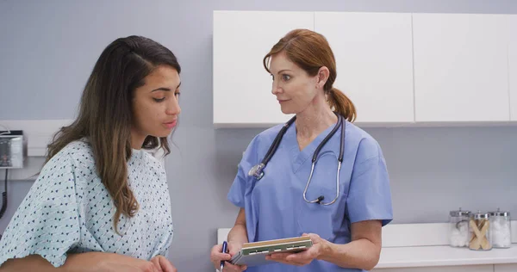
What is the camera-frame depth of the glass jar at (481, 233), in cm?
255.7
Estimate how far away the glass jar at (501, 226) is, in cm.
259.4
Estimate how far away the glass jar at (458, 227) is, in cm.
263.3
